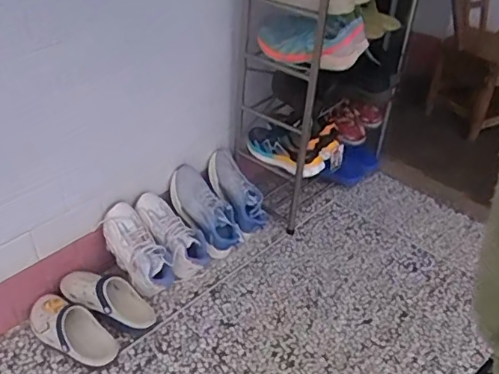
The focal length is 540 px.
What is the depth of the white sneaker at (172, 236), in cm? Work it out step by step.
Edges: (144, 192), (195, 276)
Real size across the line of sight ≈ 34.4 cm
Size in the image = √((195 - 144)² + (276 - 192)²) = 98 px
Depth = focal length × real size / size in the image = 540 × 34.4 / 98 = 189.6 cm
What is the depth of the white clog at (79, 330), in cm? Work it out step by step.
Edges: (31, 307), (117, 354)
Real size across the line of sight ≈ 30.1 cm
Size in the image = √((117 - 31)² + (354 - 307)²) = 98 px
Depth = focal length × real size / size in the image = 540 × 30.1 / 98 = 165.9 cm
